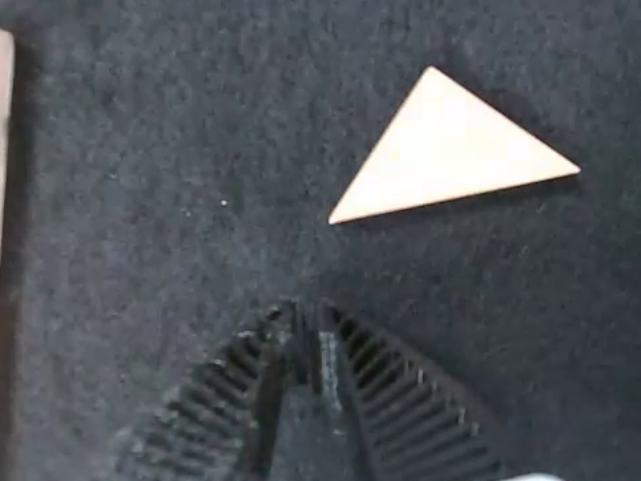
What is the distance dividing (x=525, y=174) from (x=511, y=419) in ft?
0.17

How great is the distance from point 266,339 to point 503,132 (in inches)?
2.37

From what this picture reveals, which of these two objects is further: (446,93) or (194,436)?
(446,93)

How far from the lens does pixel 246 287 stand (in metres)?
0.13

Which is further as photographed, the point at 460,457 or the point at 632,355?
the point at 632,355

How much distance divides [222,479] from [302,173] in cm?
6.1

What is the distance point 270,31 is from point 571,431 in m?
0.10

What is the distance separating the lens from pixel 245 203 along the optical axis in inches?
4.89

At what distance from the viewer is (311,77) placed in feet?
0.39

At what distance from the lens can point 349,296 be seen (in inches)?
4.98

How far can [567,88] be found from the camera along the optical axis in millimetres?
117

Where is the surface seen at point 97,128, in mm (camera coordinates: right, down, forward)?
(-44, -22, 123)

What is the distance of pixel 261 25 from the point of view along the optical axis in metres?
0.12

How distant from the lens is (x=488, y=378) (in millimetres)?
128

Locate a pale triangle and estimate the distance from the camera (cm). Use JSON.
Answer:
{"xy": [450, 153], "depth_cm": 11.6}

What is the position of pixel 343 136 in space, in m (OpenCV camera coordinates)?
(0.005, -0.021, 0.121)

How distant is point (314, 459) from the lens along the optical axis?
5.25 inches
